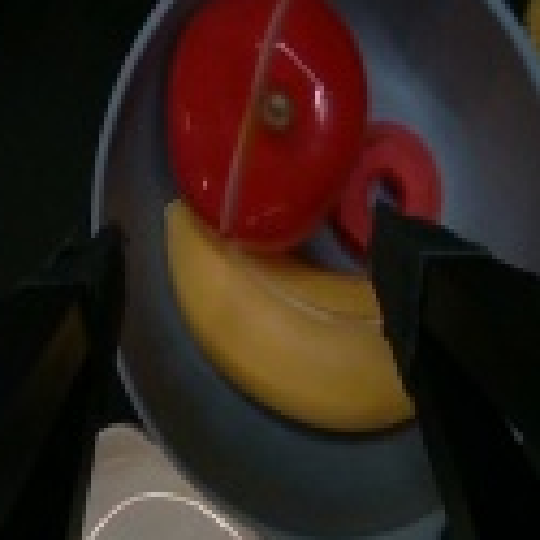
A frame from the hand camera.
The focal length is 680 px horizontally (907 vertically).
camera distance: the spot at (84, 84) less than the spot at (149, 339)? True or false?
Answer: false
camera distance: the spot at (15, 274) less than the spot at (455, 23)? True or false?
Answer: false
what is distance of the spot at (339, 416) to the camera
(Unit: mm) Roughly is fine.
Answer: 197
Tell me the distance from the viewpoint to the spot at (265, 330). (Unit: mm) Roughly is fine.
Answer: 197
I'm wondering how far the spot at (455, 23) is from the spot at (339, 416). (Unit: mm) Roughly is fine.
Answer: 86
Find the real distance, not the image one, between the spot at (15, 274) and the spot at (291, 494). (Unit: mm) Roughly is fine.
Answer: 123
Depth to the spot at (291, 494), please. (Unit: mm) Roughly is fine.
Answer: 192
